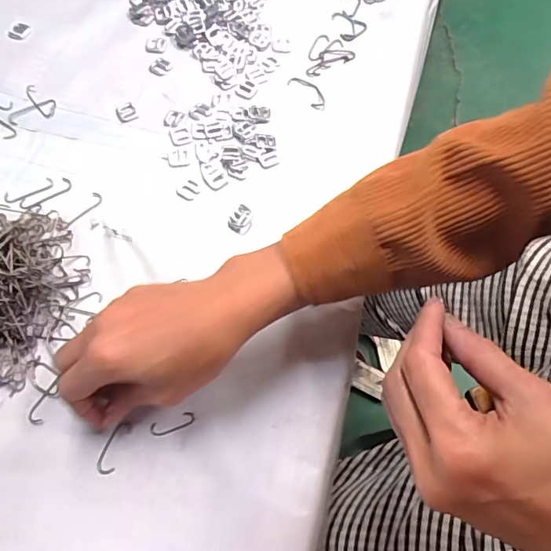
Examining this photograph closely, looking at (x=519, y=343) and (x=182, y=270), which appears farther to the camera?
(x=519, y=343)

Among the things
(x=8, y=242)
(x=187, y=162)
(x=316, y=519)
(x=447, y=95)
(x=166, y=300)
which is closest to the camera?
(x=166, y=300)

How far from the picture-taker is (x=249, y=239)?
38.2 cm

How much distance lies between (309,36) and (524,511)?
16.91 inches

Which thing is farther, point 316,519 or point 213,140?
point 213,140

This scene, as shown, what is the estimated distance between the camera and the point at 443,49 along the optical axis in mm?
1525

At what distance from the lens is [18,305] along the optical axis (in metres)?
0.339

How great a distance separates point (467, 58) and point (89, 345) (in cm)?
164.2

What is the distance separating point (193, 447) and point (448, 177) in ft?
0.754

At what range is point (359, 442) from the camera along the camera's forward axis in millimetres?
1082

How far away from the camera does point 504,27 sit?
1647mm

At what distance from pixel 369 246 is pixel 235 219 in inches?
6.03

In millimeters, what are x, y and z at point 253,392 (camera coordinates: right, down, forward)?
(-15, 80, 330)

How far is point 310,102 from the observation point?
1.415ft

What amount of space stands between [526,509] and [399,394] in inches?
2.48

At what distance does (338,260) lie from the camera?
261 mm

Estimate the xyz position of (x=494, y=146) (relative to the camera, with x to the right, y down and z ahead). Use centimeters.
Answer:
(11.6, -6.8, 25.5)

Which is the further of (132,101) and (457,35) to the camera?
(457,35)

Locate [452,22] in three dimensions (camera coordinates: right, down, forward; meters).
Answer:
(0.569, -0.814, 1.555)

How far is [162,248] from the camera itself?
378mm

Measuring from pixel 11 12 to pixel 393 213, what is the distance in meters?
0.451

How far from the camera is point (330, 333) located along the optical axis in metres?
0.343

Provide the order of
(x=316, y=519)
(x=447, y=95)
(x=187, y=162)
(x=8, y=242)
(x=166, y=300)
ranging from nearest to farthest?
1. (x=166, y=300)
2. (x=316, y=519)
3. (x=8, y=242)
4. (x=187, y=162)
5. (x=447, y=95)
